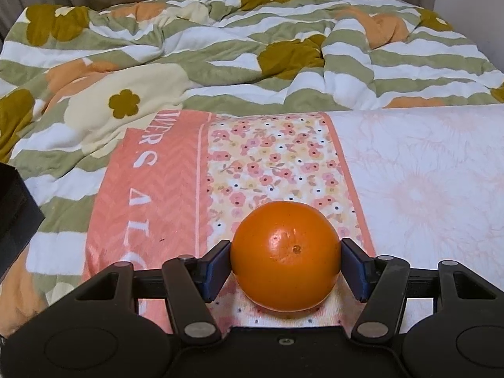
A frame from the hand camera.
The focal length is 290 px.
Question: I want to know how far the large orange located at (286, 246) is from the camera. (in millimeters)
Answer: The camera is 127 mm from the large orange located at (286, 246).

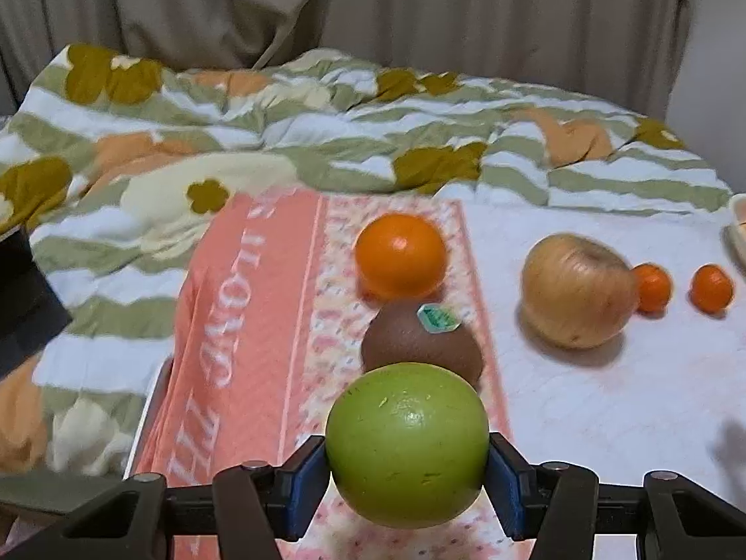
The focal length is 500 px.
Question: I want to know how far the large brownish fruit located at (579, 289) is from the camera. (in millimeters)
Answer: The camera is 257 mm from the large brownish fruit located at (579, 289).

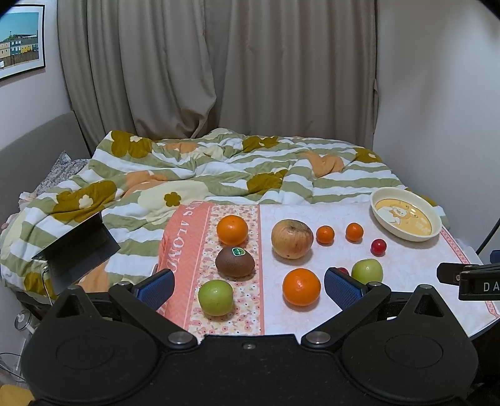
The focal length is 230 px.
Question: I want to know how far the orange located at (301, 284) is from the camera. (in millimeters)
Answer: The camera is 319 mm from the orange located at (301, 284).

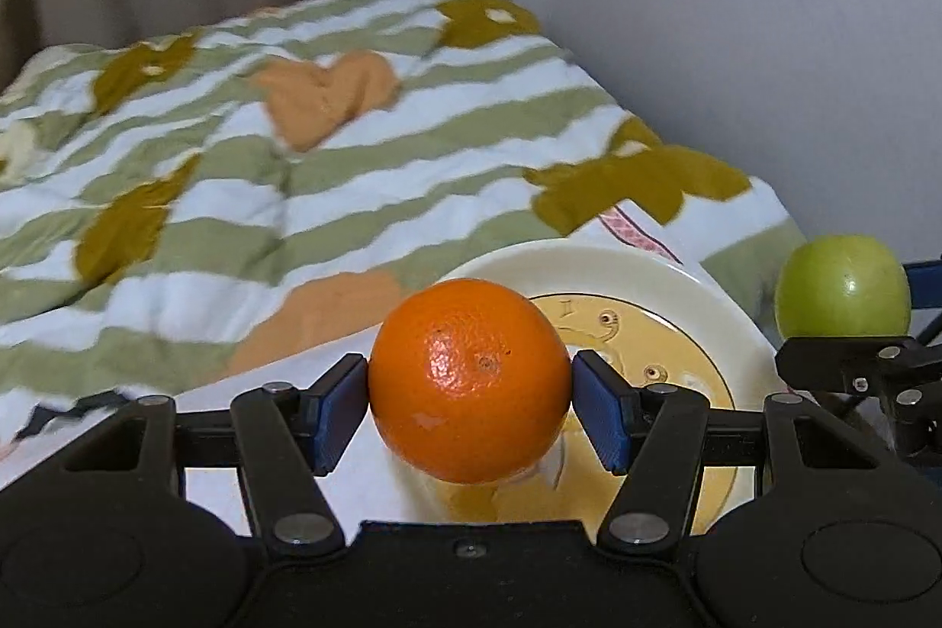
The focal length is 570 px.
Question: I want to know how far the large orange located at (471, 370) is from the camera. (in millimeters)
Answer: The camera is 128 mm from the large orange located at (471, 370).

